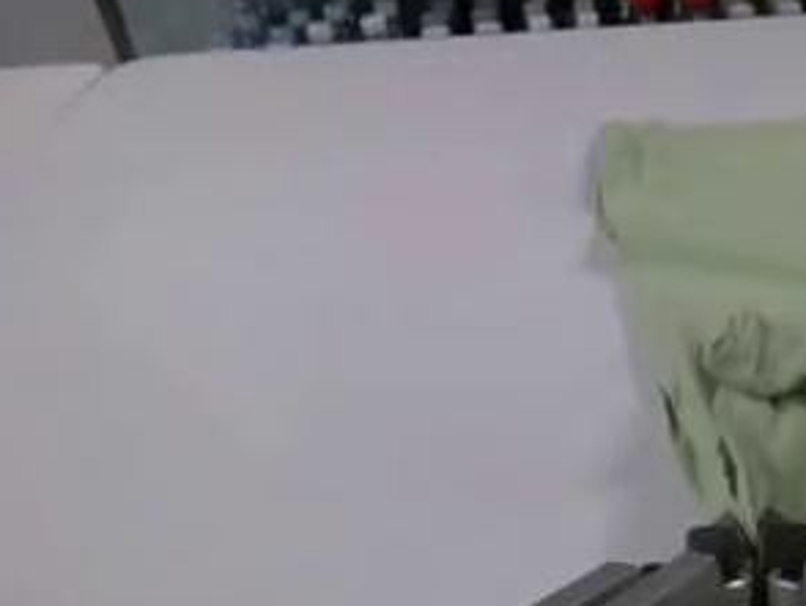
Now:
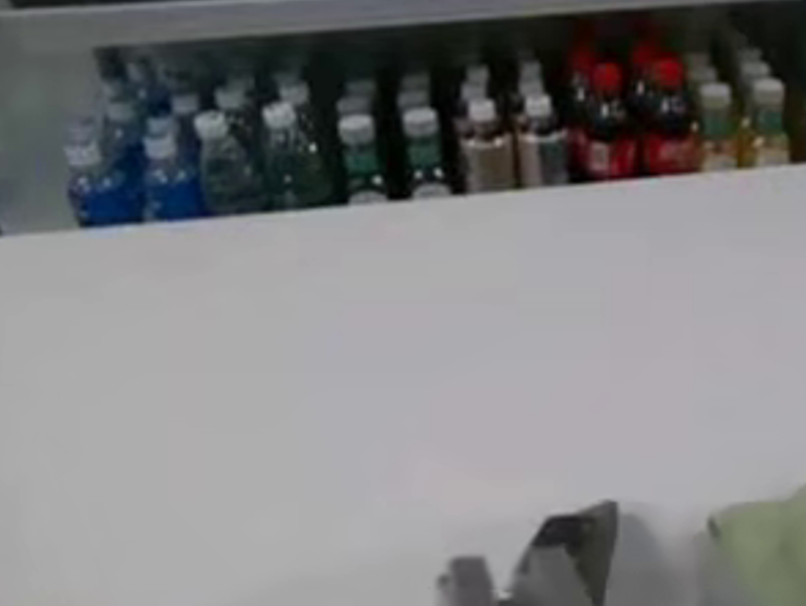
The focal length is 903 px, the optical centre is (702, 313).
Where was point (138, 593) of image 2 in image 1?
[291, 199]
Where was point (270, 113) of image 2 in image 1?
[365, 22]
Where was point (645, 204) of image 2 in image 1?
[608, 40]
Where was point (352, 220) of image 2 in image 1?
[415, 46]
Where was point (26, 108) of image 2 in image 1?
[177, 15]
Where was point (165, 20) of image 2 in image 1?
out of view
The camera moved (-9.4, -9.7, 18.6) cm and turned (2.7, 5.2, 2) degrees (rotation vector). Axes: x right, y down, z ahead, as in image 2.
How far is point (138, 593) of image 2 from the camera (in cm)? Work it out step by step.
Match in image 1: (291, 199)
Lens distortion: small
Corrected for the turn = (291, 199) rotated by (-2.7, -5.2, -2) degrees = (186, 254)
Shift in y = 254 − 593 = -339 px
Pixels from centre = 254 − 313 = -59 px
Depth = (focal length × move down − pixels from centre × move ahead) ÷ shift = (903 × (-9.7) − (-59) × 18.6) ÷ (-339) = (-8759.1 − (-1097.4)) ÷ (-339) = -7661.7 ÷ (-339) = 22.6 cm
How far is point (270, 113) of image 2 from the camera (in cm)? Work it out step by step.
Match in image 1: (365, 22)
Lens distortion: small
Corrected for the turn = (365, 22) rotated by (-2.7, -5.2, -2) degrees = (264, 71)
Shift in y = 71 − 113 = -42 px
Pixels from centre = 71 − 313 = -242 px
Depth = (focal length × move down − pixels from centre × move ahead) ÷ shift = (903 × (-9.7) − (-242) × 18.6) ÷ (-42) = (-8759.1 − (-4501.2)) ÷ (-42) = -4257.9 ÷ (-42) = 101.4 cm
